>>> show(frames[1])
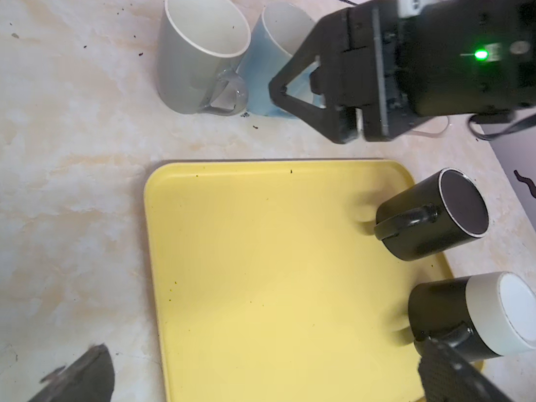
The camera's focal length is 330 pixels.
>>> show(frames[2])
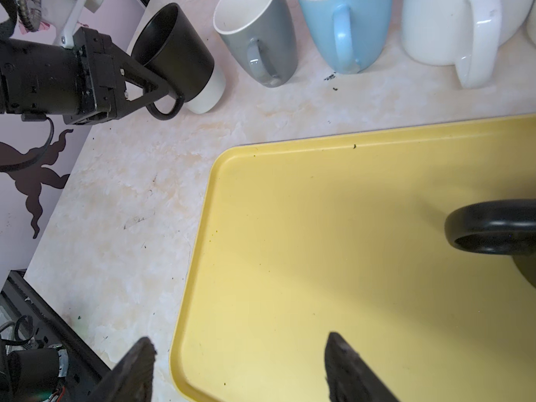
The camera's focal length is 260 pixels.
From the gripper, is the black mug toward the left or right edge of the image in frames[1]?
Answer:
right
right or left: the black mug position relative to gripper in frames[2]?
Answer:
left
